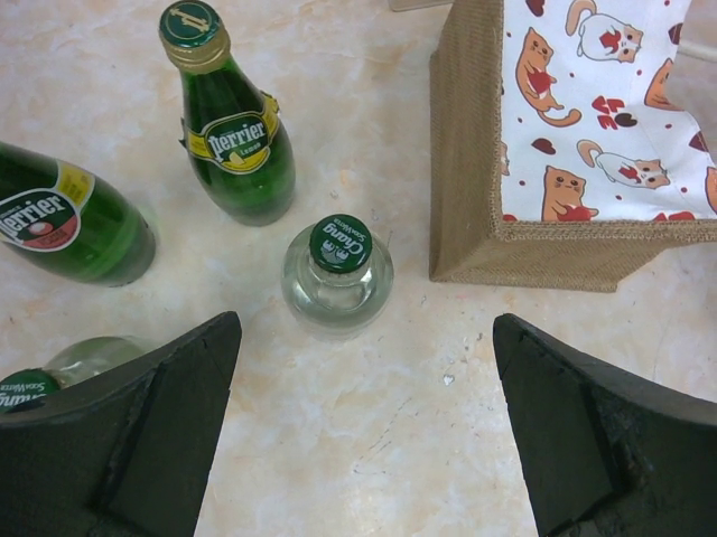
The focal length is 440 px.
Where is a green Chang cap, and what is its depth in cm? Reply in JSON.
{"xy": [340, 243], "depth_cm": 18.5}
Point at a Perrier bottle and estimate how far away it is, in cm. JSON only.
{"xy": [238, 144], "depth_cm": 24.4}
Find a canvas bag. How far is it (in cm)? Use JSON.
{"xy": [625, 156], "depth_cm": 28.3}
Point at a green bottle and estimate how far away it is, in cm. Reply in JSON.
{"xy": [65, 220], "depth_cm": 23.5}
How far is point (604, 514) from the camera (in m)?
0.080
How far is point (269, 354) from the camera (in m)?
0.335
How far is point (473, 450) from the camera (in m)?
0.330
